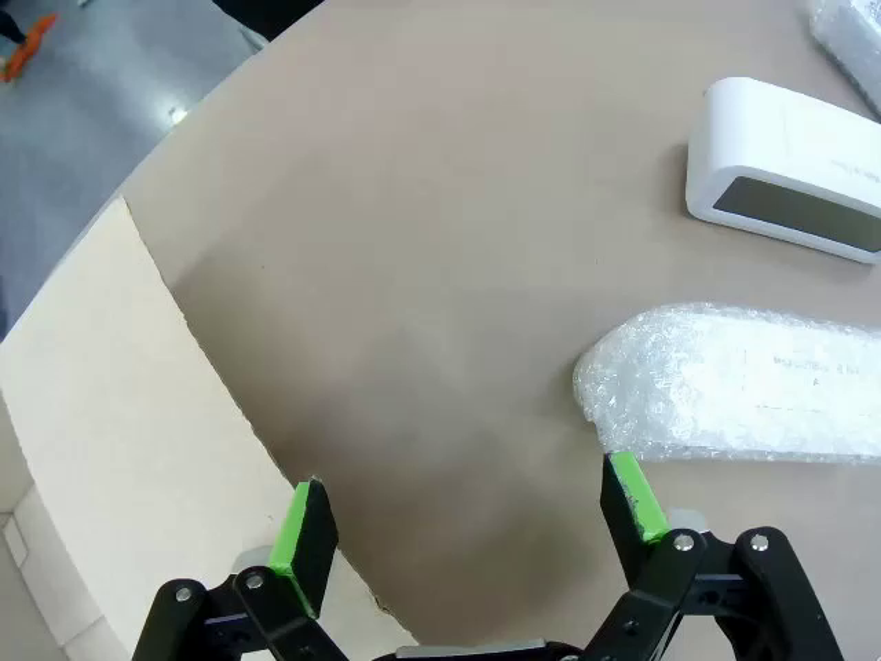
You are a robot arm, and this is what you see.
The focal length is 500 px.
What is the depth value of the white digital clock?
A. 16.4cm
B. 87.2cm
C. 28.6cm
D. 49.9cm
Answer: A
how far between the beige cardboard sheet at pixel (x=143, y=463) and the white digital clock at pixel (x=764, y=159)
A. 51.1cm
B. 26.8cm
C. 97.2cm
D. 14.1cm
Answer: B
